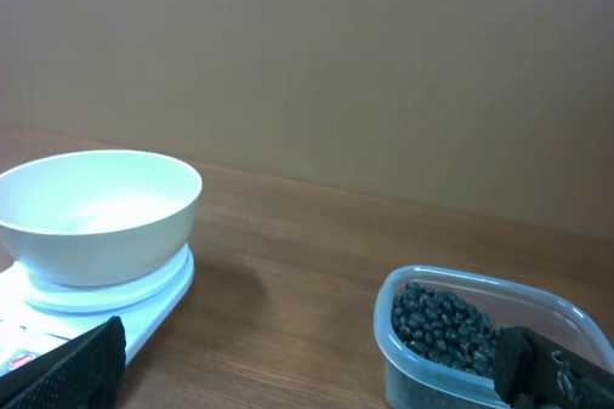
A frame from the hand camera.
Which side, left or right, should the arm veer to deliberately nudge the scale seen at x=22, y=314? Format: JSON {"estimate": "left"}
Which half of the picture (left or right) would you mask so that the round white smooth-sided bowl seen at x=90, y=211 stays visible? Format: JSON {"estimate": "right"}
